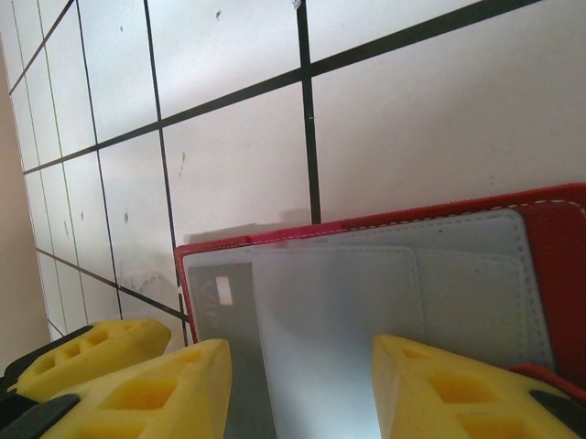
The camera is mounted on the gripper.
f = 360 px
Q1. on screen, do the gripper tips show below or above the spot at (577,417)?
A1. above

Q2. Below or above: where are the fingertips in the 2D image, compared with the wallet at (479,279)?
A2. below

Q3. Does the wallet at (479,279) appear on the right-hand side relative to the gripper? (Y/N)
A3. Y

